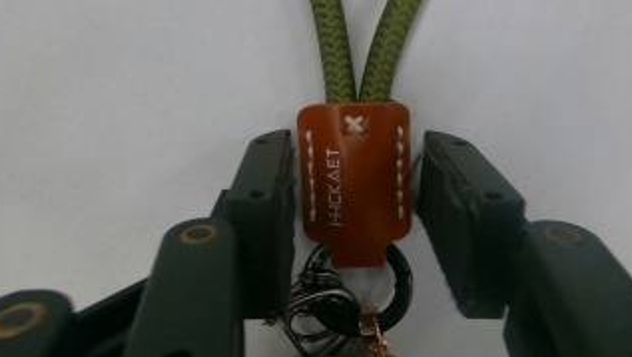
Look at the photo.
Q1. hey which is further back, the spot at pixel (389, 142) or the spot at pixel (170, 252)
A1. spot at pixel (389, 142)

Q2. Work out how far the spot at pixel (389, 142) is from the spot at pixel (631, 260). Measure in cm. Number only.
A2. 8.1

Q3. More than 8 centimetres between the camera and the spot at pixel (310, 350)? Answer yes or no.
A3. Yes

Q4. Is the spot at pixel (375, 168) at less than 4 centimetres from the camera? Answer yes or no.
A4. No

Q5. How far off is the spot at pixel (66, 134) from whoever took this picture? Measure in cm. Number only.
A5. 10.9

